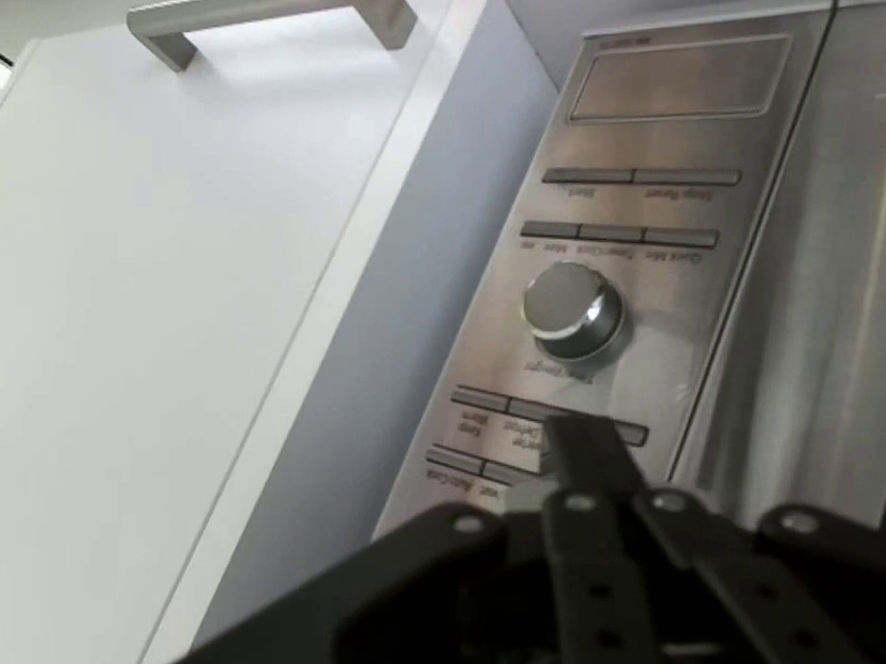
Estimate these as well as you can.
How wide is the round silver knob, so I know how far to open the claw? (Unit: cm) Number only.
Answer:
3.1
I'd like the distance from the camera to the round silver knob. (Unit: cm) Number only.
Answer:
23.1
